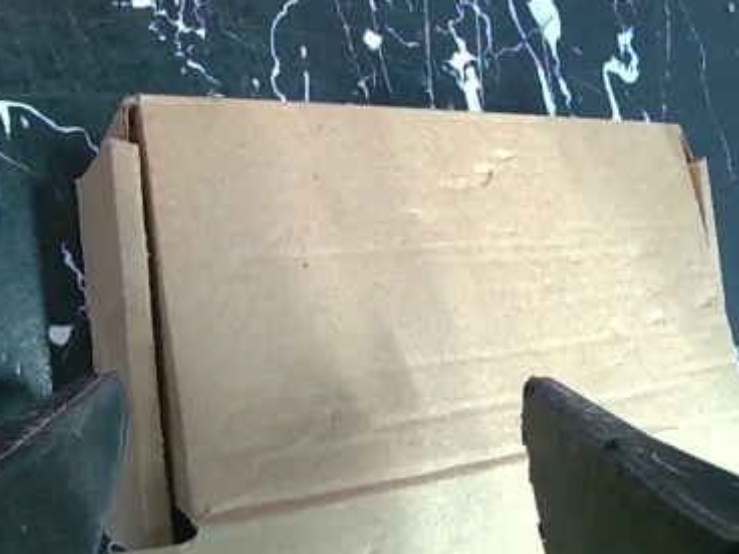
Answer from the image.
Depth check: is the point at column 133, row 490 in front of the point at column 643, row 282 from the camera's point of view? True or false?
true
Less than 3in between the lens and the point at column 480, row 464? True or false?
false
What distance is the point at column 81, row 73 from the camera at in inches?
about 8.2in
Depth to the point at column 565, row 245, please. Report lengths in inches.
about 8.2in
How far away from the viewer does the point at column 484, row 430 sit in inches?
about 7.1in
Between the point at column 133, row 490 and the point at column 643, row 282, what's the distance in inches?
about 5.9in
